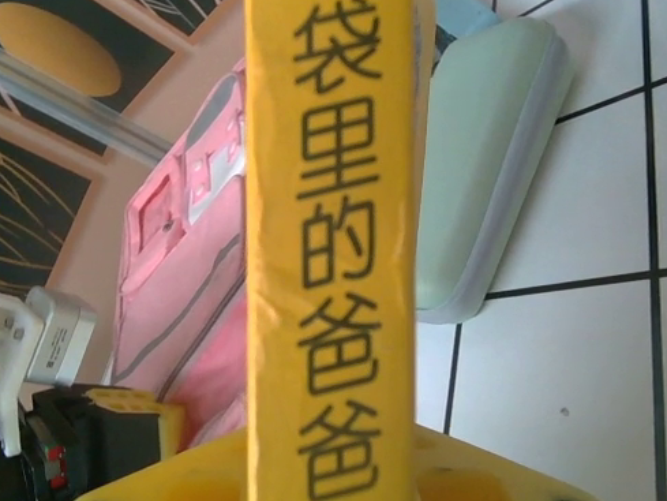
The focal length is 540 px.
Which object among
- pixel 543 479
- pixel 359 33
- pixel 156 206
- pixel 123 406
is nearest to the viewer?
pixel 359 33

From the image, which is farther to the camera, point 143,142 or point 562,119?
point 143,142

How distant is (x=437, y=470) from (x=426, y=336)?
0.247 meters

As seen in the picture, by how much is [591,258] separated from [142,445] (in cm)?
25.6

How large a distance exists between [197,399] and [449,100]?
25.0 centimetres

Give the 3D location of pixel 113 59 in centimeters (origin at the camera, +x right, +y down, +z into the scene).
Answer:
(-30.0, -26.0, 72.0)

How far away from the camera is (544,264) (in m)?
0.273

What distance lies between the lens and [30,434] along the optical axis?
0.883 feet

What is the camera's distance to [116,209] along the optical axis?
0.839 metres

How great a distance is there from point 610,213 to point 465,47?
0.432 feet

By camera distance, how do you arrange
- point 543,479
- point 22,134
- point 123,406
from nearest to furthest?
1. point 543,479
2. point 123,406
3. point 22,134

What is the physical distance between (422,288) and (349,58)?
0.237 m

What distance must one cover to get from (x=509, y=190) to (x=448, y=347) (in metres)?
0.090

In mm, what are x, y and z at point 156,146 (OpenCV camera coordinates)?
(-293, -171, 880)

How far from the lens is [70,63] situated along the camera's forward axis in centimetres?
74.6

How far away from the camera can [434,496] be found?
0.071 meters

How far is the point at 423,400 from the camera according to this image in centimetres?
29.6

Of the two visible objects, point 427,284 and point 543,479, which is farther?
point 427,284

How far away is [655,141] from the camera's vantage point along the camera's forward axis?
9.97 inches

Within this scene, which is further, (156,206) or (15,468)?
(156,206)

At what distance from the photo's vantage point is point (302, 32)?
4.6 cm

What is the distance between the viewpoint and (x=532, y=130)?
0.927ft

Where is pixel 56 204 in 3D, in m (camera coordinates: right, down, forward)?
(-0.413, -0.069, 0.788)
